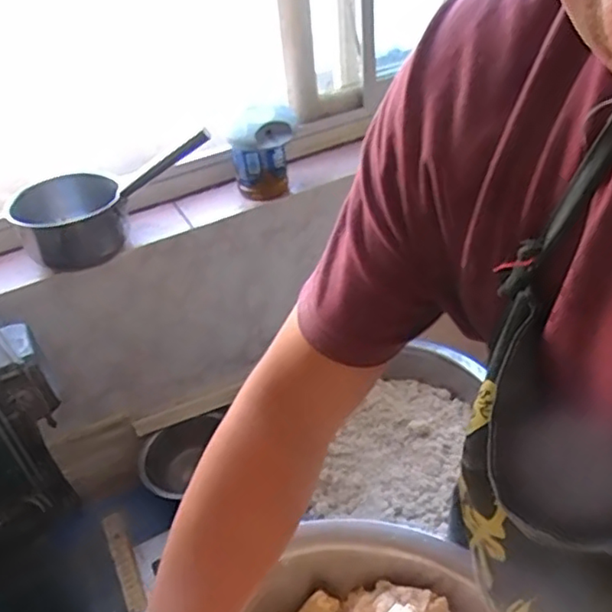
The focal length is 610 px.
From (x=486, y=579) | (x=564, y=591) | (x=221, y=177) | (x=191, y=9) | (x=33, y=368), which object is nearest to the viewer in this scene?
(x=564, y=591)

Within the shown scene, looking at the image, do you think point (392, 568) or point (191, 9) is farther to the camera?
point (191, 9)

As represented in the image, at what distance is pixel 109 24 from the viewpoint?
725 mm

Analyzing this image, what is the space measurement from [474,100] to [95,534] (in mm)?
936

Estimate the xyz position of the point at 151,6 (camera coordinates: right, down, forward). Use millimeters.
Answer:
(-198, -384, 785)

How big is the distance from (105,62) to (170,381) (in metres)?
0.518

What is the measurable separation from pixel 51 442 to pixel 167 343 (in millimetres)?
254

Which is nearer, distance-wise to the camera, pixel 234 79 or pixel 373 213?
pixel 373 213

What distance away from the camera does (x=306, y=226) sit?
3.162 ft

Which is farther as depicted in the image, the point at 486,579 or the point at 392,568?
the point at 392,568

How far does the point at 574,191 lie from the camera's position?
25.9 cm

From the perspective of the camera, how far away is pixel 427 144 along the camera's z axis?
0.306 m

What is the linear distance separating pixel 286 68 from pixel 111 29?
1.174 ft

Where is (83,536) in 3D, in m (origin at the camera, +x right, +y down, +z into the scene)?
(-0.355, 0.367, 0.974)

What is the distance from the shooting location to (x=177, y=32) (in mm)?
851

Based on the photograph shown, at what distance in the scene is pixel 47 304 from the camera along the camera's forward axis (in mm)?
900

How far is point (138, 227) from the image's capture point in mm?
962

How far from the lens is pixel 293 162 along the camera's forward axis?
3.425 ft

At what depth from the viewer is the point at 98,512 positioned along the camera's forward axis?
100.8cm

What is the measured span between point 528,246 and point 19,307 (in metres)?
0.786

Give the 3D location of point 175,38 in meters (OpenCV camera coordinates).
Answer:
(-0.183, -0.374, 0.856)

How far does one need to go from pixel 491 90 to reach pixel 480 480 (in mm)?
218

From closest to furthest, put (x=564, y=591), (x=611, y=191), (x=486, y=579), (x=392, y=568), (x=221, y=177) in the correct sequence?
1. (x=611, y=191)
2. (x=564, y=591)
3. (x=486, y=579)
4. (x=392, y=568)
5. (x=221, y=177)
